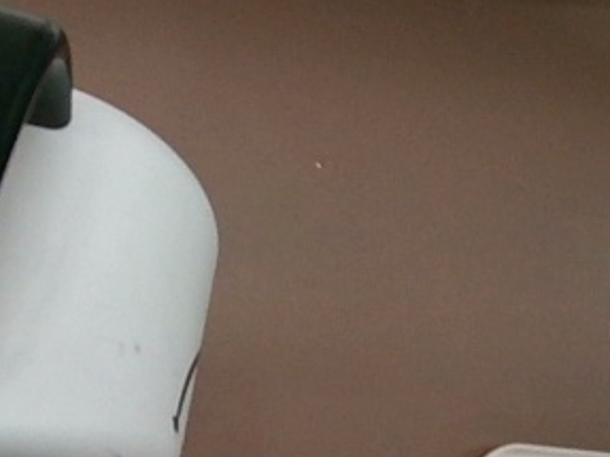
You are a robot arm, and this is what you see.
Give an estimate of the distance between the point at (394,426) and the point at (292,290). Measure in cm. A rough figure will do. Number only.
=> 11
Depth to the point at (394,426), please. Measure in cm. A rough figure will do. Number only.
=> 54
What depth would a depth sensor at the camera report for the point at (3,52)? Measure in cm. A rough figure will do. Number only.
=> 11
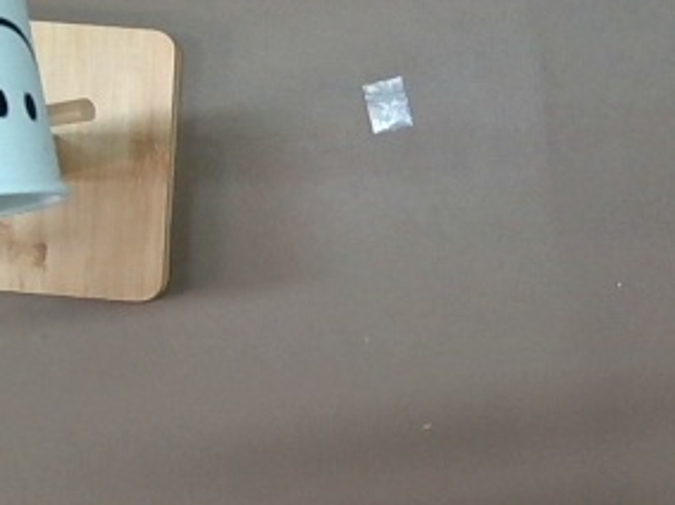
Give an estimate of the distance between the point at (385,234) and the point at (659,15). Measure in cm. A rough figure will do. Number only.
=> 21
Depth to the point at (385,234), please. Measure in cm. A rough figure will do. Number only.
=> 56
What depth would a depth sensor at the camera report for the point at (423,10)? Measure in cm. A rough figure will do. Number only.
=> 56
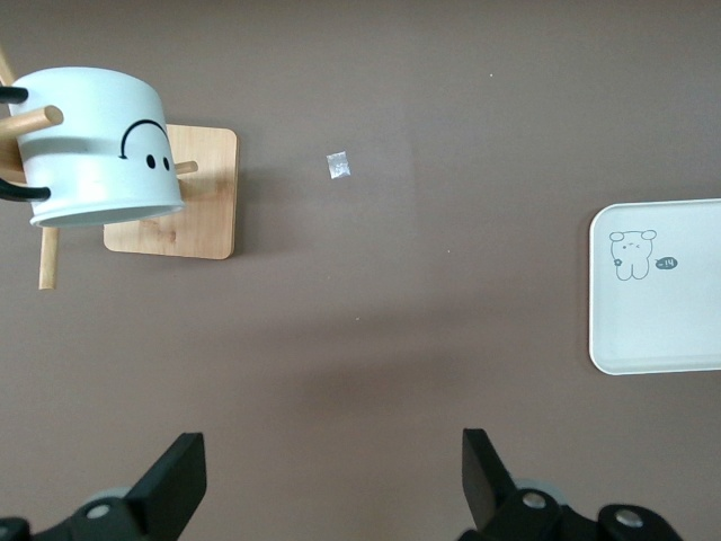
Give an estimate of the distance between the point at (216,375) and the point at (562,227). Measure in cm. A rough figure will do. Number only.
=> 49
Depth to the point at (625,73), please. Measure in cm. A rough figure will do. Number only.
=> 53
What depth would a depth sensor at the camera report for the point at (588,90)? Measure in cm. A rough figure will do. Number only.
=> 53
